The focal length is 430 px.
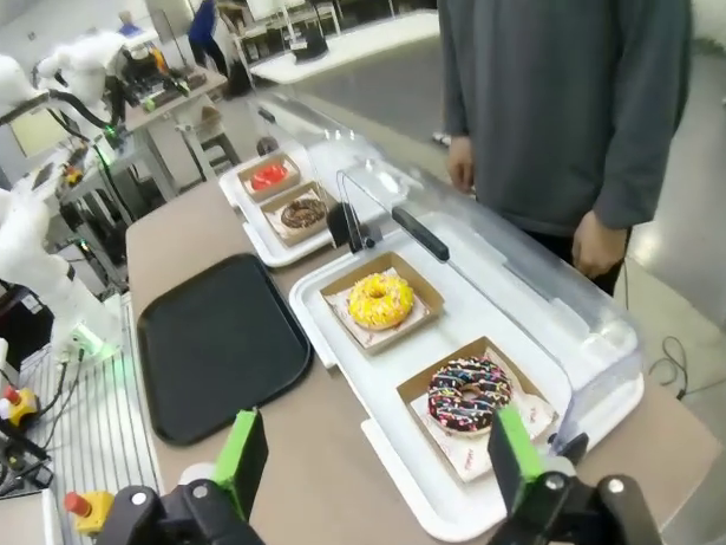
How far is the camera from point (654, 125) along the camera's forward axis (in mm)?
388

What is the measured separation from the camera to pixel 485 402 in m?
0.42

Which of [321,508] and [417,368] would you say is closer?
[321,508]

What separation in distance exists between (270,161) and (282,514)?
0.82 metres

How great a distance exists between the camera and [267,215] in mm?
841

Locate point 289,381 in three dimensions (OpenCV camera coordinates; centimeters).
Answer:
(-9.6, 14.2, 54.0)

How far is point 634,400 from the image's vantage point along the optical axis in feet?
1.28

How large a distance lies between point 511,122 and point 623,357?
0.37 meters

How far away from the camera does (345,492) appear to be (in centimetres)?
42.2

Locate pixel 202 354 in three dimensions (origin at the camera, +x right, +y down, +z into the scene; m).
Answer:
(-0.252, 0.127, 0.629)

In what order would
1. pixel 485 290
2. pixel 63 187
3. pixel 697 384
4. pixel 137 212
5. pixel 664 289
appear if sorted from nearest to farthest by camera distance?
pixel 485 290, pixel 697 384, pixel 664 289, pixel 63 187, pixel 137 212

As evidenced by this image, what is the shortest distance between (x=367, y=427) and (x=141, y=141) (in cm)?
197.3

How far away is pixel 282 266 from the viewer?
0.73m

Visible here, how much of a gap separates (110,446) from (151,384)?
0.886 feet

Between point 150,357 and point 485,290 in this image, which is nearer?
point 485,290

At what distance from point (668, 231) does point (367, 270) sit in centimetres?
171.2

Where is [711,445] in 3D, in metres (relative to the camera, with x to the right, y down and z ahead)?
(0.391, 0.189, 0.332)

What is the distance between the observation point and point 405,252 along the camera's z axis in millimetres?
684

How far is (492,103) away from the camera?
559 mm

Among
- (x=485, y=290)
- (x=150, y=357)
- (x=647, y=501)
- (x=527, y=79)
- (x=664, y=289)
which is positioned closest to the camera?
(x=647, y=501)

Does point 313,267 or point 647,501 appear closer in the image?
point 647,501

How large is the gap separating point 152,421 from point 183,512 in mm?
549

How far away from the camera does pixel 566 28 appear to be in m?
0.40
